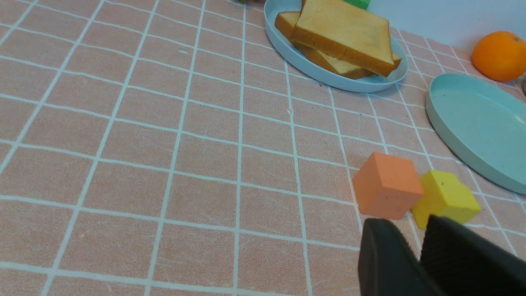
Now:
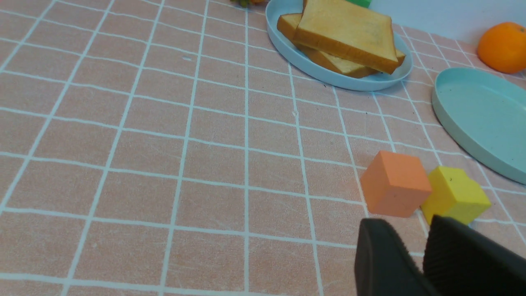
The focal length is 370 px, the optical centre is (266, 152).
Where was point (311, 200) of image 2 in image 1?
[303, 198]
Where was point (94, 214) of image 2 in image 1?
[82, 204]
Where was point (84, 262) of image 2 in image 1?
[70, 252]
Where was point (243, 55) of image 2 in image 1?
[240, 50]
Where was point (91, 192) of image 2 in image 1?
[79, 182]
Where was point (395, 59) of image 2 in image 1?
[391, 62]
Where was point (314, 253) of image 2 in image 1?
[305, 252]
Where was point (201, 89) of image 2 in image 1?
[196, 82]
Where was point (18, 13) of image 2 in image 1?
out of view
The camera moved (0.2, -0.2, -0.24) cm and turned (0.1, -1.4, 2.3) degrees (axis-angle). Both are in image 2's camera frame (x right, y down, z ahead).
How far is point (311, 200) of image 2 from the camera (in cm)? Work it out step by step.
In image 1: (303, 198)
Lens distortion: small
Corrected for the turn = (303, 198) rotated by (-0.1, 1.4, -2.3) degrees = (314, 197)
Parallax in x = 314 - 311 = 3 px, too small to triangulate
Estimated depth ≈ 30.7 cm
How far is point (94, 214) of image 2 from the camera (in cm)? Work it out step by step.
In image 1: (82, 204)
Lens distortion: small
Corrected for the turn = (82, 204) rotated by (-0.1, 1.4, -2.3) degrees = (95, 211)
Parallax in y = 211 - 214 = -3 px, too small to triangulate
Estimated depth ≈ 23.3 cm
